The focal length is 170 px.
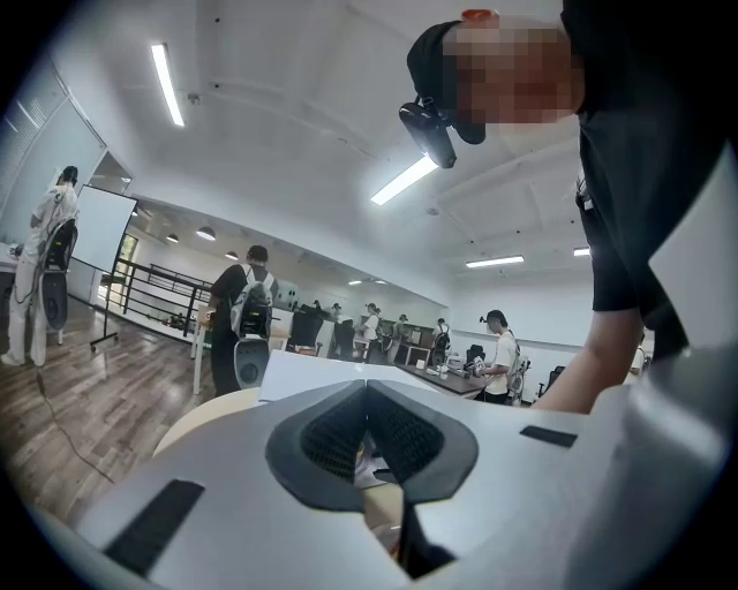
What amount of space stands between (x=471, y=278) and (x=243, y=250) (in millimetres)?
8062

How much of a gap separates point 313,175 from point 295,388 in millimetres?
3941

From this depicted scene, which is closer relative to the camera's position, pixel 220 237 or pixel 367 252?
pixel 367 252

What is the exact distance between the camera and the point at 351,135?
2132 millimetres

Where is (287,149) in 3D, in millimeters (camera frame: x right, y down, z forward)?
(-1446, -2696, 2460)

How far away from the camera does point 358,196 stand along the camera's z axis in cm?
338.4

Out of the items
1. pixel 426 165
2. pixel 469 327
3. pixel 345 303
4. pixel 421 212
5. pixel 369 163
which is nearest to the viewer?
pixel 426 165

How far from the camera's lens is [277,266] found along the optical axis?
5.206m

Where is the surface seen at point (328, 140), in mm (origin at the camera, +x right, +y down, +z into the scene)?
(-638, -2577, 2261)

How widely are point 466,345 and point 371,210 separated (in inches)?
181.34

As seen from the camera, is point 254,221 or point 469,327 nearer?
point 254,221

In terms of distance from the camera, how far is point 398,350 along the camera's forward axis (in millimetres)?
5344

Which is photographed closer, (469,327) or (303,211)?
(303,211)

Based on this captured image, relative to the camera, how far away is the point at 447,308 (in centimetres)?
537.9

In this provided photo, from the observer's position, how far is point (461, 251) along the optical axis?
4.177 m

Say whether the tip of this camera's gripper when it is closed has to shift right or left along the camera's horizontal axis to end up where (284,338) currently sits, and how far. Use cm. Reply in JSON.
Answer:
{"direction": "left", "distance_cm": 99.3}

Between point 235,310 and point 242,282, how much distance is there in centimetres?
22.4

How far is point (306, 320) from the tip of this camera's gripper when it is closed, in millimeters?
2974

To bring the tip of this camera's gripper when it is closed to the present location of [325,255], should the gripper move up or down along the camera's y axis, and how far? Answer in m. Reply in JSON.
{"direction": "up", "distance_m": 0.872}

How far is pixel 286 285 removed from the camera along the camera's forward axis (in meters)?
5.368

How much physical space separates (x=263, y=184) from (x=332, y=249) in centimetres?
187.9

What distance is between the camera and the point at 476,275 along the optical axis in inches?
190.29

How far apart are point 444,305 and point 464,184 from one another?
3726 millimetres

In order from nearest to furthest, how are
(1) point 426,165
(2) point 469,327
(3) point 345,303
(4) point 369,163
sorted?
(1) point 426,165 → (4) point 369,163 → (2) point 469,327 → (3) point 345,303

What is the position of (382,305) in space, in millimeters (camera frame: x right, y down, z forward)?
(534, 340, 6030)

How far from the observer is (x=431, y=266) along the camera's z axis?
495.5 cm

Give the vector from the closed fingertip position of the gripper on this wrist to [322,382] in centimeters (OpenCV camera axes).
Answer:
(-11.1, 14.6, 26.4)
